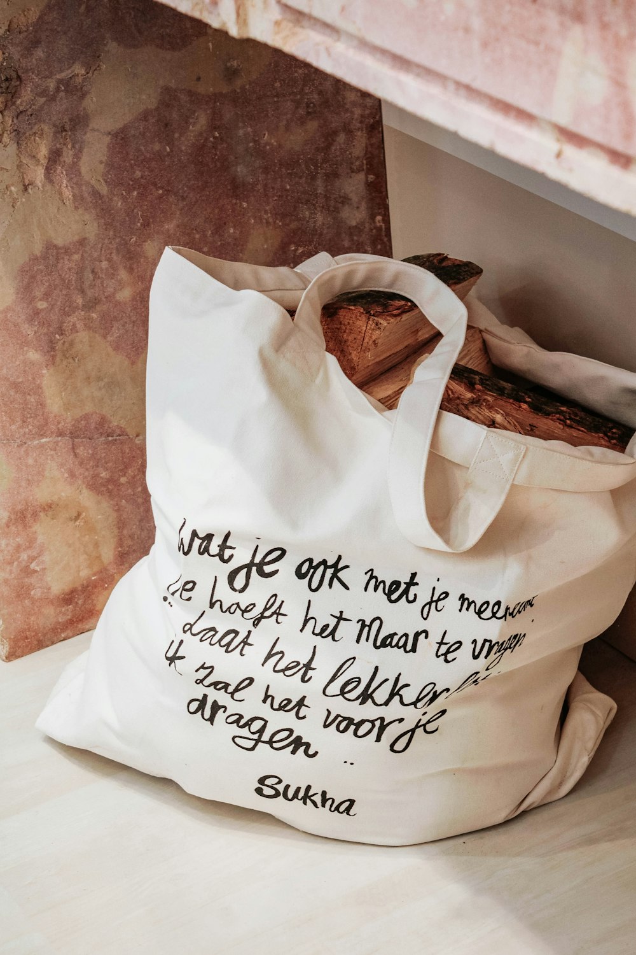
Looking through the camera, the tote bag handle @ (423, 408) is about 102.8 cm away.
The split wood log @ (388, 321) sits 118.0 cm from the camera.
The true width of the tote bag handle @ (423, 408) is 3.8 cm.
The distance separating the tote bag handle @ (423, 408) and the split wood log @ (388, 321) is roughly 17.4 cm.
